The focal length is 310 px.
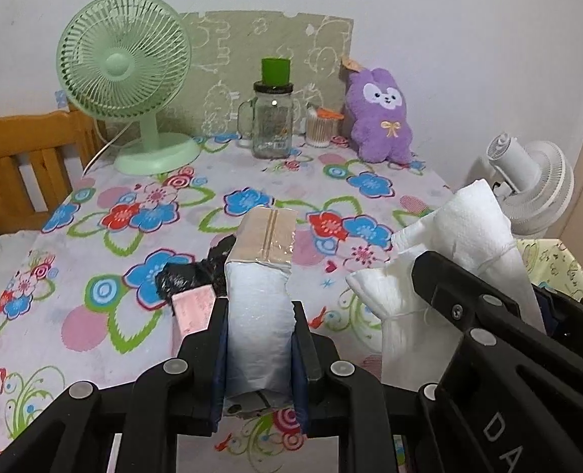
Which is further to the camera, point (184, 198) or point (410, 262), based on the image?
point (184, 198)

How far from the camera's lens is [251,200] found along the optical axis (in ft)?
1.485

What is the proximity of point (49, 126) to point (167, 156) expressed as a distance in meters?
0.344

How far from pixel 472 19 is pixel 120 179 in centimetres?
89.7

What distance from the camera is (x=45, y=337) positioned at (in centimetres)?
23.1

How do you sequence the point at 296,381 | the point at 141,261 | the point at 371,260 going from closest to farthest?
the point at 296,381 < the point at 141,261 < the point at 371,260

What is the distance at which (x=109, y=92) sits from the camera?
361 millimetres

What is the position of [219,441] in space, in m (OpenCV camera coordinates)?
(-0.050, 0.157, 0.195)

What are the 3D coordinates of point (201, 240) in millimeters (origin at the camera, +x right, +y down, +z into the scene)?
(-111, 5, 374)

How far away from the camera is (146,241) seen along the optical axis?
363 millimetres

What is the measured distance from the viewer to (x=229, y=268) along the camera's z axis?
0.120 metres

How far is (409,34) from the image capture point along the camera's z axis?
567mm

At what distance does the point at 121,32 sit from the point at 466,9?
76.7 cm

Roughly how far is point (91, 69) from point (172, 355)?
399 mm

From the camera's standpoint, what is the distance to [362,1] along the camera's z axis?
1.688 ft

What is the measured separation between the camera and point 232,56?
55.9 centimetres

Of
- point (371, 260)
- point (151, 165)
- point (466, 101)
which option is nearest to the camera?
point (371, 260)

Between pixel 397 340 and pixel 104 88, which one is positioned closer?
pixel 397 340

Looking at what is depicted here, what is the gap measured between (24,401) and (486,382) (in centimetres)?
32.8

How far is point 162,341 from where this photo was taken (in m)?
0.258

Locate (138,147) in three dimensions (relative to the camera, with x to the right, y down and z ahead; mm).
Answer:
(-294, -174, 535)

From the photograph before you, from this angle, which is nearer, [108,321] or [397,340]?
[397,340]

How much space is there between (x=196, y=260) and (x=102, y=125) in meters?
0.478
